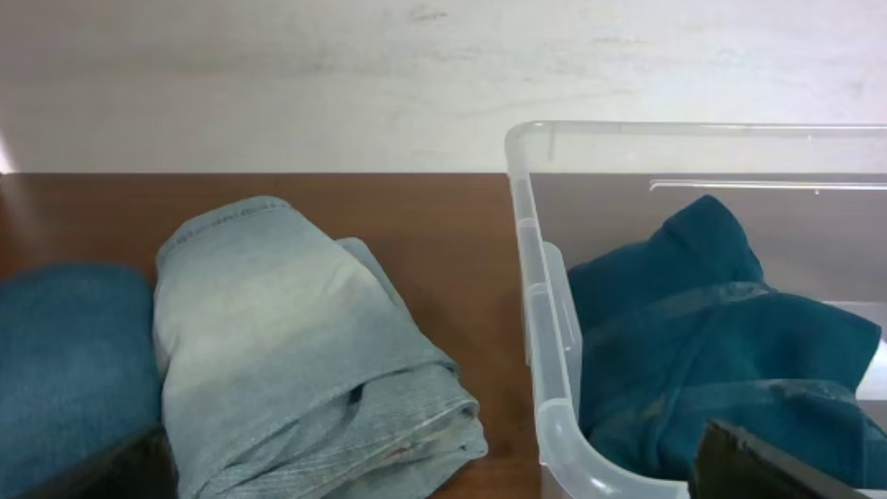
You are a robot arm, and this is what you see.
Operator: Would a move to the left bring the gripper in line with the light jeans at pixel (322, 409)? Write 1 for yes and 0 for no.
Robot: 1
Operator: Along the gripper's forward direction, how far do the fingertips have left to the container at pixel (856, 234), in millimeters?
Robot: Around 269 mm.
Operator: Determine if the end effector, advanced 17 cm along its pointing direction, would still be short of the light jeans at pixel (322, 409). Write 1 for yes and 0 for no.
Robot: 0
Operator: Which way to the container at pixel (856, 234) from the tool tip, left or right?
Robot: Right.
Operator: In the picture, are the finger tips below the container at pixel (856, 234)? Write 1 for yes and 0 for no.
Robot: 1.
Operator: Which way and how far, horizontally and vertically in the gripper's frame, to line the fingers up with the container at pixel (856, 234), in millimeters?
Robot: Right: 290 mm, down: 73 mm.
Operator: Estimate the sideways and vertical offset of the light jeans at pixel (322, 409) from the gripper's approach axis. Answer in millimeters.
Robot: Left: 56 mm, down: 107 mm.
